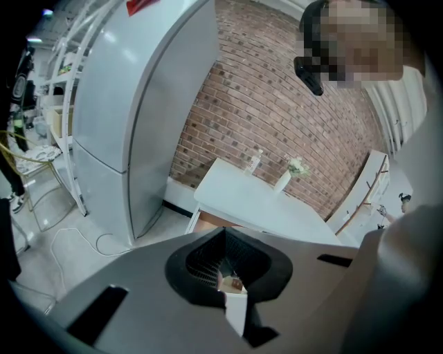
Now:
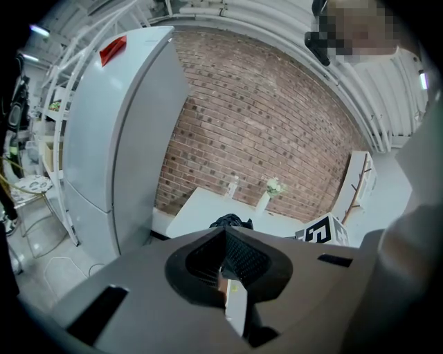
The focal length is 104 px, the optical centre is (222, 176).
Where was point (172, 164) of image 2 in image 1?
[192, 131]
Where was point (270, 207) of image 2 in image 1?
[286, 188]
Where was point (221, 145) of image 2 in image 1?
[247, 115]
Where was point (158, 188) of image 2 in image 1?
[175, 156]
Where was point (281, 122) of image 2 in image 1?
[310, 102]
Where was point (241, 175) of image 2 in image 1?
[264, 151]
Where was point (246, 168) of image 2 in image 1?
[270, 143]
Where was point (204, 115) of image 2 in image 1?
[232, 81]
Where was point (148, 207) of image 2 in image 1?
[163, 175]
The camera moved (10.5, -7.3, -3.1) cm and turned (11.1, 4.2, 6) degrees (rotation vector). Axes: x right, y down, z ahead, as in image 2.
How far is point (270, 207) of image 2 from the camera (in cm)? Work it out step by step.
Same point in image 1: (286, 188)
Lens distortion: too large to triangulate
Depth by eye ≈ 99.4 cm
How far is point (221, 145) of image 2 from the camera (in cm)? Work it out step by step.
Same point in image 1: (247, 115)
Lens distortion: too large to triangulate
Depth by eye ≈ 85.3 cm
